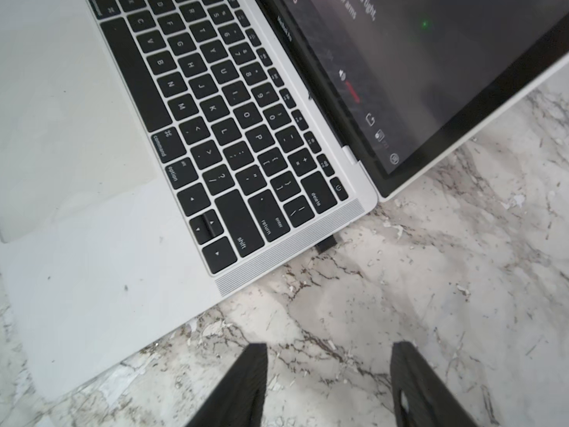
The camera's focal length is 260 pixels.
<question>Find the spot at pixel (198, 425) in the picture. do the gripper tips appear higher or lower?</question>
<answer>The gripper tips are higher in the picture.</answer>
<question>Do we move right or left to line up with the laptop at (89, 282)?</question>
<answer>The laptop at (89, 282)? left.</answer>
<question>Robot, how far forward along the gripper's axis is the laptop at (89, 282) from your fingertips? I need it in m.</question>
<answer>0.050 m or so.</answer>
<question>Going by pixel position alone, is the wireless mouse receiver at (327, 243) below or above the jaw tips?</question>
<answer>In the image, the wireless mouse receiver at (327, 243) is above the jaw tips.</answer>
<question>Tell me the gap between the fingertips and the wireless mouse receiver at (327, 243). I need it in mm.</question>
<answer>83 mm.</answer>
